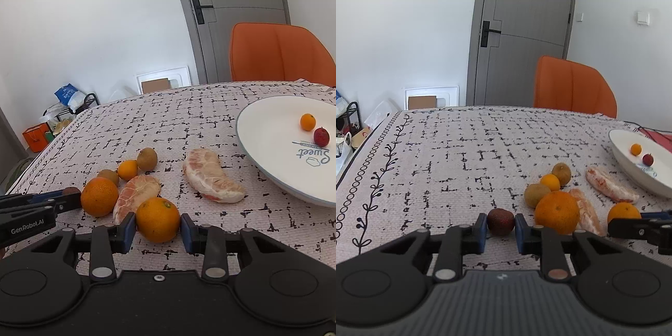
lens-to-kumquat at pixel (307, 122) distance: 210 millimeters.
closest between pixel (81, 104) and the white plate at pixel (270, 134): The white plate at pixel (270, 134).
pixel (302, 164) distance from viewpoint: 181 millimeters.
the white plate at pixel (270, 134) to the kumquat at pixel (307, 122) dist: 64 millimeters.
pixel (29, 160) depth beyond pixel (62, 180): 1822 millimeters.
